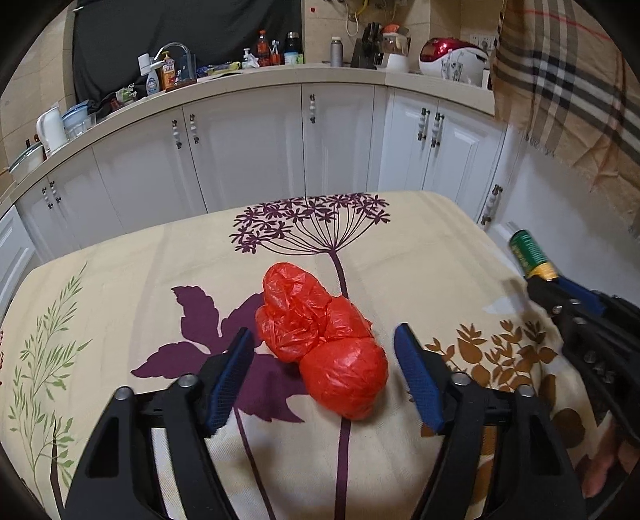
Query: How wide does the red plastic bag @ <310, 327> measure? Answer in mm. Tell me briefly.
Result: Approximately 41 millimetres.
